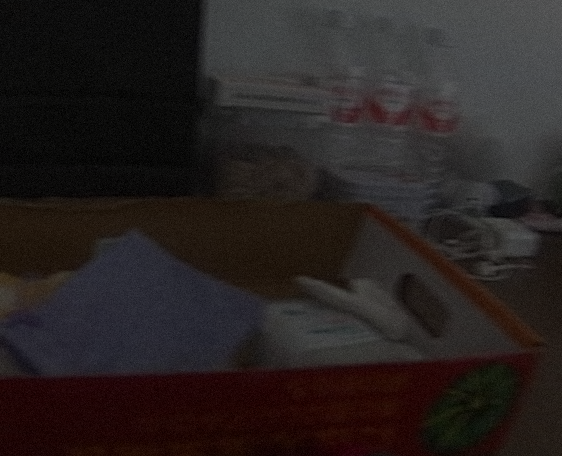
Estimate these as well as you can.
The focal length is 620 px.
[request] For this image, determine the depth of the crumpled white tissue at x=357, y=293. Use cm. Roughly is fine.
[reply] 37 cm.
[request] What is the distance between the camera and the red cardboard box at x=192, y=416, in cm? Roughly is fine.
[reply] 24 cm.
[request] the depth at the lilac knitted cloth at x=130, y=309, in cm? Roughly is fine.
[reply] 32 cm.
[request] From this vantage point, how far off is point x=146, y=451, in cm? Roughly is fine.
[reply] 24 cm.
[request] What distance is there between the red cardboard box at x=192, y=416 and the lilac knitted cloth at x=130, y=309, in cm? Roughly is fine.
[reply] 10 cm.
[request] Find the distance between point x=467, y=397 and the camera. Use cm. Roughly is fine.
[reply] 29 cm.
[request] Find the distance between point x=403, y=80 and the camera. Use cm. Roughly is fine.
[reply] 68 cm.
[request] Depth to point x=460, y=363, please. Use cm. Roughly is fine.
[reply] 28 cm.
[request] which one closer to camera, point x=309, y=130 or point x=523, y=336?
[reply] Point x=523, y=336.
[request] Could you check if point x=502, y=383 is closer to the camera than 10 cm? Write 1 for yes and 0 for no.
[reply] 0
